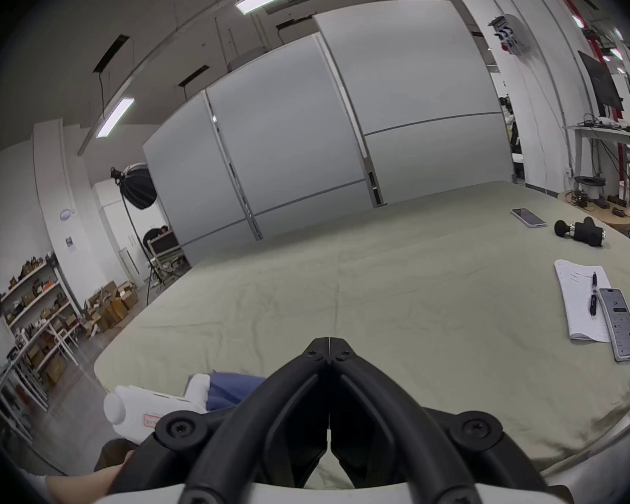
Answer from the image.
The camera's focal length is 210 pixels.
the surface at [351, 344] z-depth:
364 mm
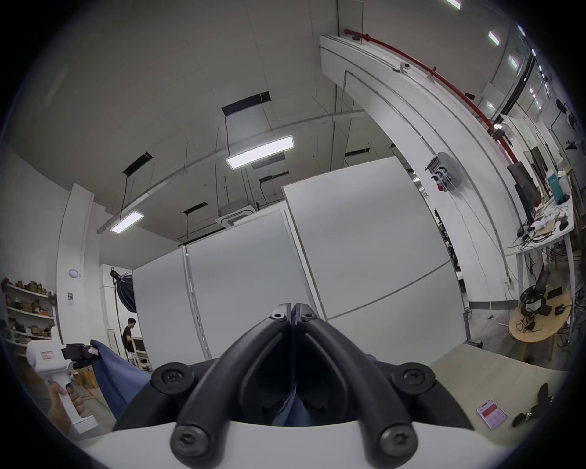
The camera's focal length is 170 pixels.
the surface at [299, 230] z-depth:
1335 mm
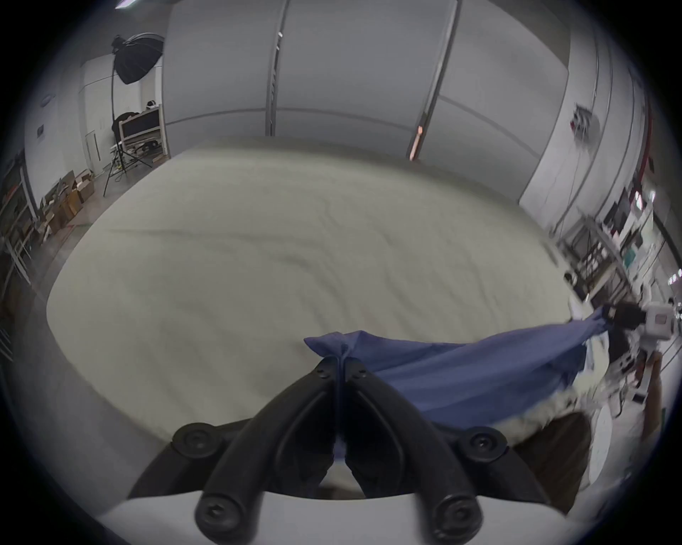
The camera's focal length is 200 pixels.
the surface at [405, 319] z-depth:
290 mm
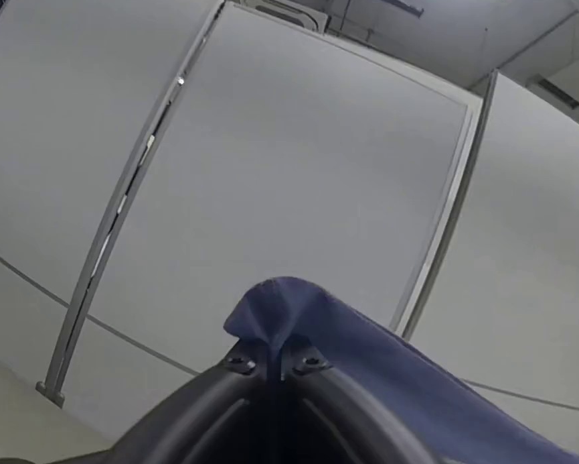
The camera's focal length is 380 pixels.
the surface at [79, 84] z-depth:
1162 mm
